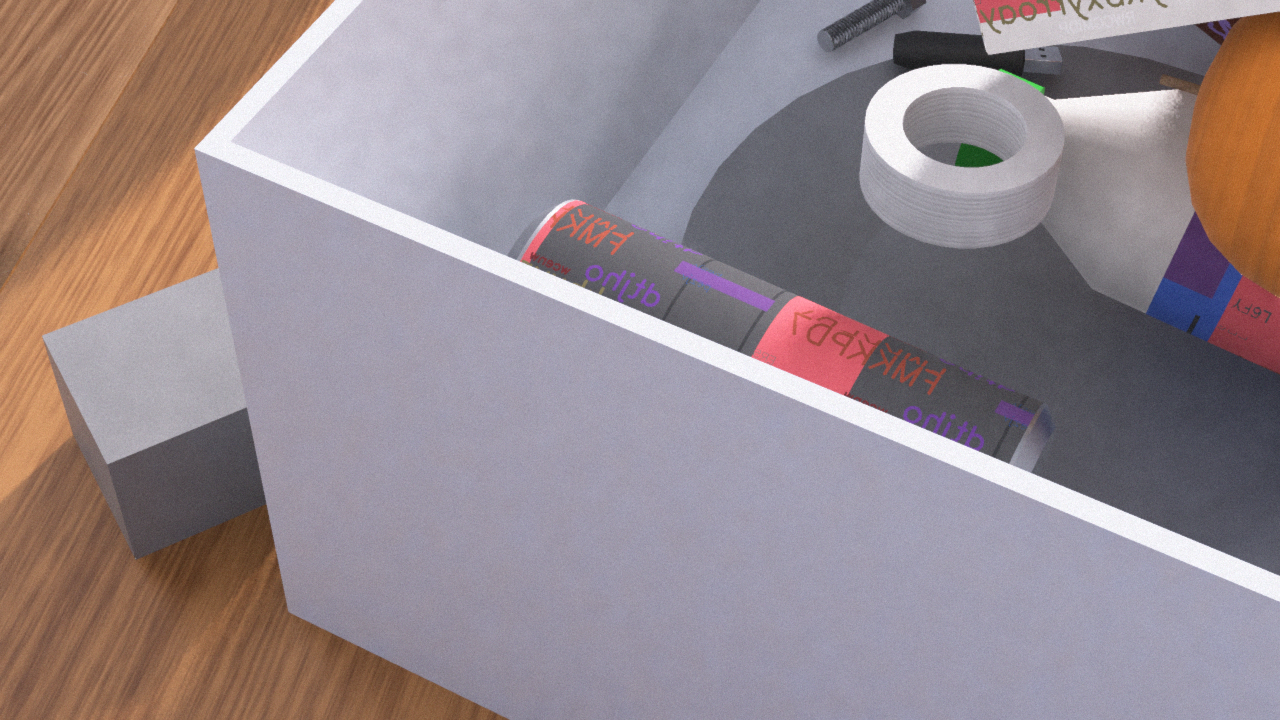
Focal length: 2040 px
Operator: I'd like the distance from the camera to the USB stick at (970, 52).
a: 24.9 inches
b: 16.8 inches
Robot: a
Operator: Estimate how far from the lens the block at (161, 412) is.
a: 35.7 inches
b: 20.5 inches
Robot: b
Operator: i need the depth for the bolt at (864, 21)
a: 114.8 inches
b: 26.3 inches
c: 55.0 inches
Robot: b
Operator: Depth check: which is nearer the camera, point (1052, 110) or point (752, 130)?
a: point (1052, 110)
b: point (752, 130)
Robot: a
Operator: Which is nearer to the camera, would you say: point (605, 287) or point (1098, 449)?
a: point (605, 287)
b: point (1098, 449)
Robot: a
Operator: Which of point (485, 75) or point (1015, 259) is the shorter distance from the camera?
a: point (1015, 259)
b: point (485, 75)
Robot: b
